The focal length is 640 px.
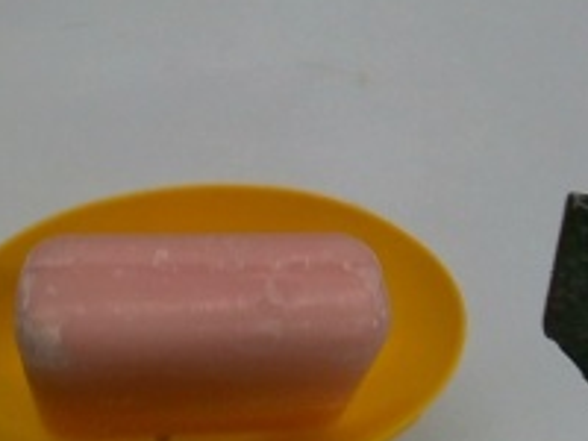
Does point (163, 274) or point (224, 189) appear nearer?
point (163, 274)

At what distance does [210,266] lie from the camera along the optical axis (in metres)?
0.13

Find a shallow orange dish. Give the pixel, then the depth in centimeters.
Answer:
[416, 342], 17.3 centimeters

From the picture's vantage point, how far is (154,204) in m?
0.17

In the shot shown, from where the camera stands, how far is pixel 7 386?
15.1cm

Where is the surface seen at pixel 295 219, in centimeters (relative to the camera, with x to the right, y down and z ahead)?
(0.0, -0.1, 17.8)

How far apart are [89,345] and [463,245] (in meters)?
0.17

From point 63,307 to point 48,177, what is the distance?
122 millimetres

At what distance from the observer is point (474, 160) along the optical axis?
0.907 ft

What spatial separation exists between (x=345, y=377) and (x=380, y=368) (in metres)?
0.04

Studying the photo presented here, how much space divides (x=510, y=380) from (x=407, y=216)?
0.219 feet

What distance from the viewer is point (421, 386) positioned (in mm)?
160

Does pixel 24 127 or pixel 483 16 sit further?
pixel 483 16

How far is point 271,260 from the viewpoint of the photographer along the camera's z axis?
0.14 metres

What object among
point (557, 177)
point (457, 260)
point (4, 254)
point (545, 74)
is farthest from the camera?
point (545, 74)

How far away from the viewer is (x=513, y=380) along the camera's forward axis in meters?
0.22

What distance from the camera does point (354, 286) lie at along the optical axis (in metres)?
0.14

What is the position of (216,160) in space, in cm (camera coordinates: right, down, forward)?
(-3.1, -2.4, 24.9)
